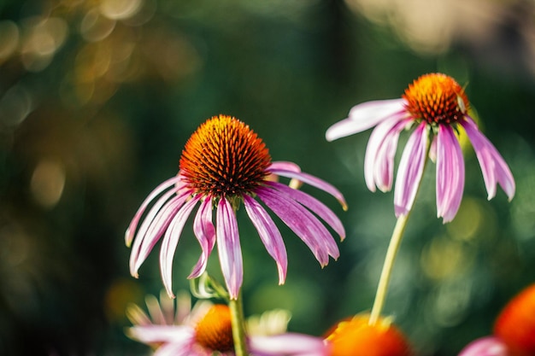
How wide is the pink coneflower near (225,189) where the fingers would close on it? 3.1 inches
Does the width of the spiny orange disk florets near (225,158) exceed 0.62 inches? Yep
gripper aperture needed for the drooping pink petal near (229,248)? 0.3 inches
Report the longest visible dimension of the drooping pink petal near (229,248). 1.4 inches
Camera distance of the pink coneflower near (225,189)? 13.8 inches
